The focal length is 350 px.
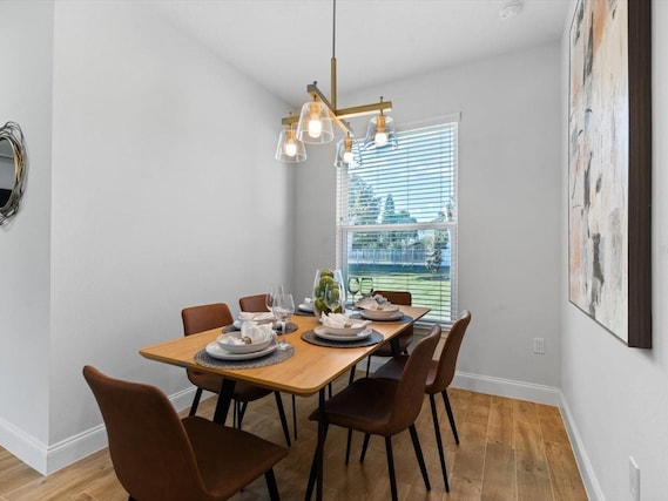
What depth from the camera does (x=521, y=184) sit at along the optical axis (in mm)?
2776

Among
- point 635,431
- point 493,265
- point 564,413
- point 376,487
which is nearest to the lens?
point 635,431

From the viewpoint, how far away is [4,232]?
2.08 m

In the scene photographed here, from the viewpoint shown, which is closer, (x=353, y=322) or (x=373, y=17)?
(x=353, y=322)

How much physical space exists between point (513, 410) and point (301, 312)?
1.74m

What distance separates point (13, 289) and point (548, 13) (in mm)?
3840

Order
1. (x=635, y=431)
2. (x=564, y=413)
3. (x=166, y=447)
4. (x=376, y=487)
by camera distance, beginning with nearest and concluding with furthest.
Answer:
(x=166, y=447) < (x=635, y=431) < (x=376, y=487) < (x=564, y=413)

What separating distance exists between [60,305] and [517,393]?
318 cm

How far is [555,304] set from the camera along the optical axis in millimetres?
2672

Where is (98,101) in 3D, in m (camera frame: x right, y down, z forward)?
(-1.39, -0.88, 2.02)

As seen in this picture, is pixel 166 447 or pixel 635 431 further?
pixel 635 431

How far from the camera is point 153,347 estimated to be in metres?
1.46

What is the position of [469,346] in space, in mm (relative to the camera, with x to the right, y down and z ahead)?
(1145, 818, 2963)

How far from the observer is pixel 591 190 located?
1.55m

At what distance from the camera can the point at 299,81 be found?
3.35 metres

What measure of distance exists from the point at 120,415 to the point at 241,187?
7.98 feet

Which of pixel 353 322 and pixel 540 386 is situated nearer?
pixel 353 322

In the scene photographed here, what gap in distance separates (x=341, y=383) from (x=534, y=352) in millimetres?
1588

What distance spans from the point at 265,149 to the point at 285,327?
7.24 ft

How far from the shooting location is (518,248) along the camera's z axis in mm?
2798

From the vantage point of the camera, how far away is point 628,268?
1039mm

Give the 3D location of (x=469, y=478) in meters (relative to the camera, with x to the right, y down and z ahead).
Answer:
(0.69, 1.17, 1.79)

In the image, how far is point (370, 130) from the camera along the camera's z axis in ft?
7.57
